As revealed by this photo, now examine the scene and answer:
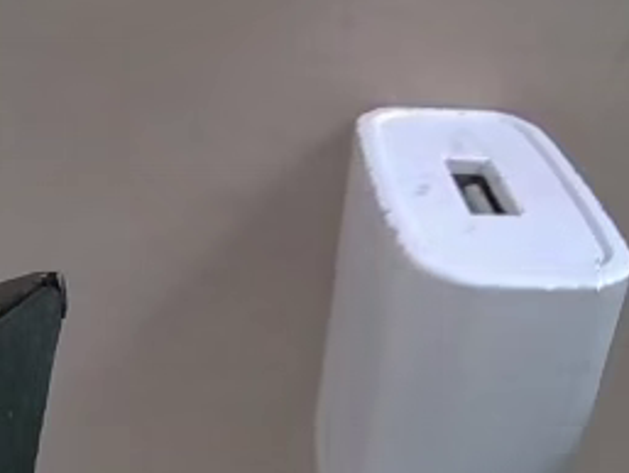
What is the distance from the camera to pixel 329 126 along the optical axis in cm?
12.6

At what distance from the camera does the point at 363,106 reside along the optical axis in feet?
0.410

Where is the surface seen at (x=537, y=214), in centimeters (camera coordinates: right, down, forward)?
(2.3, -0.2, 10.2)

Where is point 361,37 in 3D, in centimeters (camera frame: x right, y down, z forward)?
(0.6, -2.5, 12.1)

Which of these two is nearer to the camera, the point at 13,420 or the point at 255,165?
the point at 13,420

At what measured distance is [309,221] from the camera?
132 millimetres

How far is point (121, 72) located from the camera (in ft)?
0.396

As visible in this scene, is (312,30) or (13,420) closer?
(13,420)

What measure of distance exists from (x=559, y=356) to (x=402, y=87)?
4.4 cm

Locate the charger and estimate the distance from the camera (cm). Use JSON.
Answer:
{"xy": [461, 354], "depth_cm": 9.3}

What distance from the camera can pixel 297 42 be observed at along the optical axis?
121mm

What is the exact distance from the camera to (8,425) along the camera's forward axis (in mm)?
85

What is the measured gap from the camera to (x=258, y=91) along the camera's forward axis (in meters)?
0.123

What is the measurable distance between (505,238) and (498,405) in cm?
1.6

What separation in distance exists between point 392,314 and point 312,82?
3.9cm

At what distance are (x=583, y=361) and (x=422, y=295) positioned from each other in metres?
0.018

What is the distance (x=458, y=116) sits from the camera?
123 millimetres
